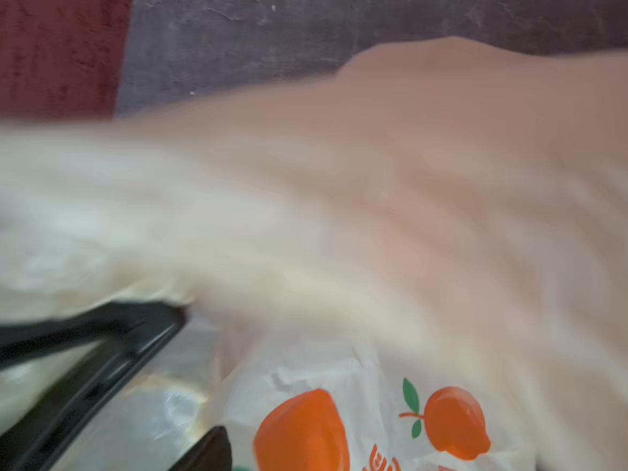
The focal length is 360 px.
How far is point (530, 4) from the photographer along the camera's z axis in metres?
0.22

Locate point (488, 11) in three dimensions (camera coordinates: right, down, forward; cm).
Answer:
(12.1, -14.6, 23.4)

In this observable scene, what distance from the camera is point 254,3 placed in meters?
0.38

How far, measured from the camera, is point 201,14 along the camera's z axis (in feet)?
1.41

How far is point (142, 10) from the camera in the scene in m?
0.50

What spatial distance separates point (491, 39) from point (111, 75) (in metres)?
0.55

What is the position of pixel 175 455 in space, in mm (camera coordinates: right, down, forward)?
(-62, 95, 179)

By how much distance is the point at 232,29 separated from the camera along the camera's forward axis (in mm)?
397

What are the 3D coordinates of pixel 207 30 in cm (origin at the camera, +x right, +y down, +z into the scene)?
(-11.1, -20.9, 42.3)

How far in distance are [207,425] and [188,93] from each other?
36.4 cm

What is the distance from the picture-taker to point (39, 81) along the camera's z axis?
1.774 feet

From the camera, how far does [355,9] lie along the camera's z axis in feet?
0.99

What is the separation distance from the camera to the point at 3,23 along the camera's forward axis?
0.50m

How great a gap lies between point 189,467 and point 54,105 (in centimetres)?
61.0

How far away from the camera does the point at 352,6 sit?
11.99 inches
